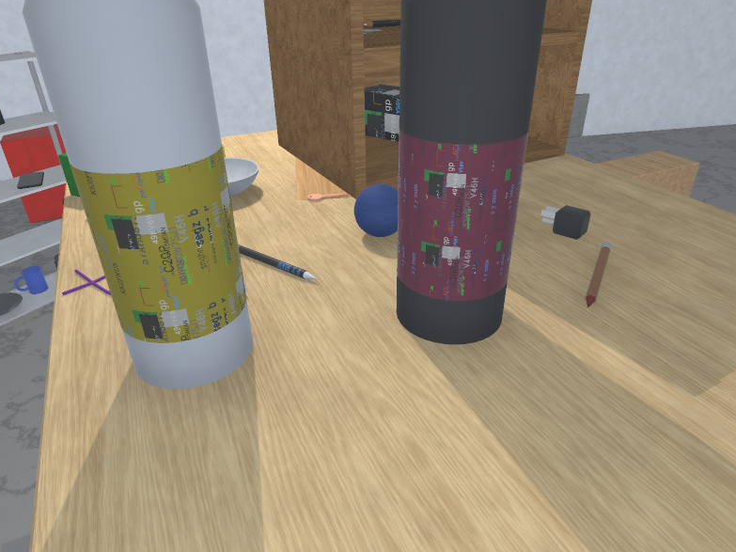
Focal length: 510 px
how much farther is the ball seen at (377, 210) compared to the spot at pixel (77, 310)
3.2 in

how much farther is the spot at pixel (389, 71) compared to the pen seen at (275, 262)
16.5 in

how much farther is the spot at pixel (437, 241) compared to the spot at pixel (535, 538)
3.8 in

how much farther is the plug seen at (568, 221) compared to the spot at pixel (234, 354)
6.9 in

